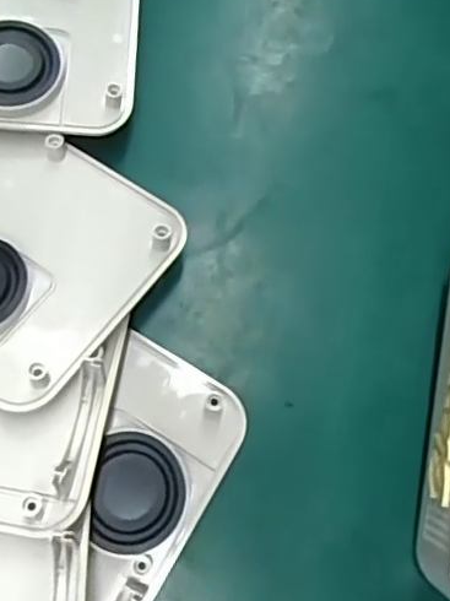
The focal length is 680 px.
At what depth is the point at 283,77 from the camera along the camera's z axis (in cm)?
30.4

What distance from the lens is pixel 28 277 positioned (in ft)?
0.793

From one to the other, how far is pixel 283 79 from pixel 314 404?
0.144 metres

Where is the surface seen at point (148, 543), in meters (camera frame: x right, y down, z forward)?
(-0.026, 0.082, 0.238)

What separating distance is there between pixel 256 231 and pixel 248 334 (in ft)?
0.141

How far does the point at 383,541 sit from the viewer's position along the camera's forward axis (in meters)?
0.249

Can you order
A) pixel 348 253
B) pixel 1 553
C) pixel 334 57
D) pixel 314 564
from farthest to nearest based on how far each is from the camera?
1. pixel 334 57
2. pixel 348 253
3. pixel 314 564
4. pixel 1 553

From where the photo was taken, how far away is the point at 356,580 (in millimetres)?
246

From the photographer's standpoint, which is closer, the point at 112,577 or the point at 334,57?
the point at 112,577

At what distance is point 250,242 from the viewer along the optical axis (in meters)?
0.280

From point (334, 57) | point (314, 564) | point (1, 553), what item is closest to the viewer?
point (1, 553)

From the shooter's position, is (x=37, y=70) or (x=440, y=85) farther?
(x=440, y=85)

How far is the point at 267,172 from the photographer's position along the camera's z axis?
0.288 metres

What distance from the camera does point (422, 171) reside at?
0.286m

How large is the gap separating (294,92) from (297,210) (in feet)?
0.191

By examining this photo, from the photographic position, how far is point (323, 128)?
0.971ft

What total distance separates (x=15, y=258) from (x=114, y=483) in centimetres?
8.7

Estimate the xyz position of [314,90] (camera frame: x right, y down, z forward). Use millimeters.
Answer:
(40, -93, 302)

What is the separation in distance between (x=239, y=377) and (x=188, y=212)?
0.070m

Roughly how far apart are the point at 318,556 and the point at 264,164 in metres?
0.152

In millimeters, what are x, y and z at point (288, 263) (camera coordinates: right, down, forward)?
(25, -15, 278)

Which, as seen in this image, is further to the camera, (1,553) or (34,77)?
(34,77)

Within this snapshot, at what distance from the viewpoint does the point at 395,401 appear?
26.3 centimetres
